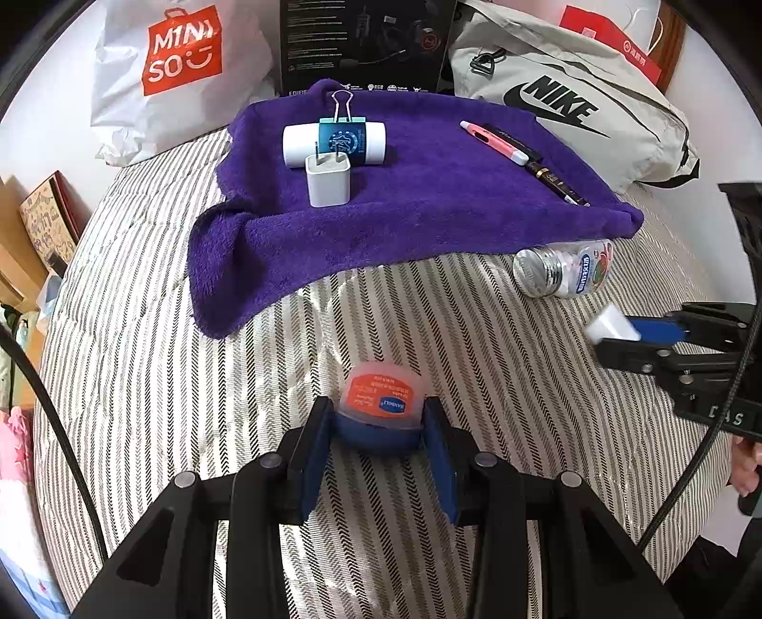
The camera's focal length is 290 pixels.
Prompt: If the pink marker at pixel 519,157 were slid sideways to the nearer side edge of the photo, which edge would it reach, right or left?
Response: Right.

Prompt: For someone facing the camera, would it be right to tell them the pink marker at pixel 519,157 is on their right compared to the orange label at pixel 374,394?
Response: No.

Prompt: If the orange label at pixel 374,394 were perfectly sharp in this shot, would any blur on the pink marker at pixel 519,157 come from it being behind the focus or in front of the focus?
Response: Behind the focus.

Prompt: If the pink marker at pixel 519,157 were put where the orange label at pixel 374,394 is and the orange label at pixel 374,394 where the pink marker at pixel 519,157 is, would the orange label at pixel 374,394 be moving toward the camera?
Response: No.

